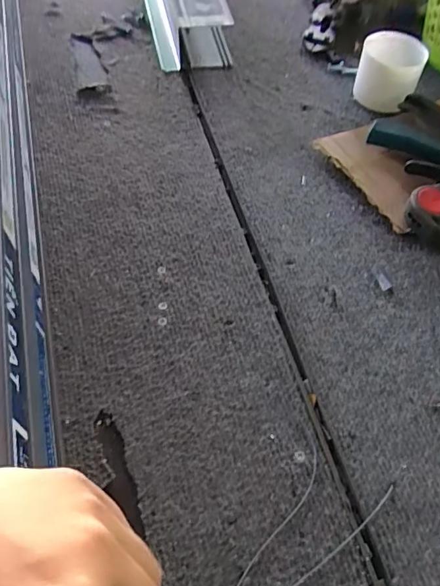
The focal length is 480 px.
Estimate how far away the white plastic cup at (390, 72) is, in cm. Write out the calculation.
Endpoints: (399, 31), (380, 113)
Physical size ≈ 9.1 cm
Apparent size = √((399 − 380)² + (113 − 31)²) = 84 px
Depth = focal length × physical size / apparent size = 480 × 9.1 / 84 = 52.0 cm
